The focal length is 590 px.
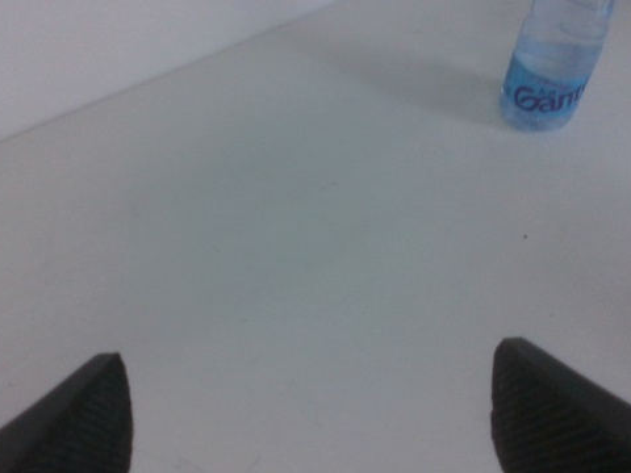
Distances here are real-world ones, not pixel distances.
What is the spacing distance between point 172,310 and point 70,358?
0.243ft

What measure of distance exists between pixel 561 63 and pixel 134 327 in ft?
1.241

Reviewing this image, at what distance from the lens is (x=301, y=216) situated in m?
0.476

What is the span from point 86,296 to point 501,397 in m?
0.376

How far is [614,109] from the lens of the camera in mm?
545

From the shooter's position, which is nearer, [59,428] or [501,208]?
[59,428]

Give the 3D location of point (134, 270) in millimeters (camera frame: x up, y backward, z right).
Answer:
(-25, -445, -136)

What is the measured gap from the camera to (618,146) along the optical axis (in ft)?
1.689

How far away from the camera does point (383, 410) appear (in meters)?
0.375

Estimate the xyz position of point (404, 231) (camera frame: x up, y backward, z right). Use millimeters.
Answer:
(4, -464, 69)

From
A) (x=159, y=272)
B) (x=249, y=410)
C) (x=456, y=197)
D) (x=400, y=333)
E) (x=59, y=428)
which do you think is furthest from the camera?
(x=456, y=197)

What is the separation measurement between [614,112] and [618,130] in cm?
2.4

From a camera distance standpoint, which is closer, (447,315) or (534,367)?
(534,367)

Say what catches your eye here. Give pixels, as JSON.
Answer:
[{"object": "water bottle", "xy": [548, 66]}]

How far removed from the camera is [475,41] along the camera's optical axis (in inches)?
24.26

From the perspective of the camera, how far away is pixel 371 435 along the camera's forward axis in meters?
0.365

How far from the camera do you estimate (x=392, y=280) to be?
435mm

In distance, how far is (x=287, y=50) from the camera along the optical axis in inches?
24.36
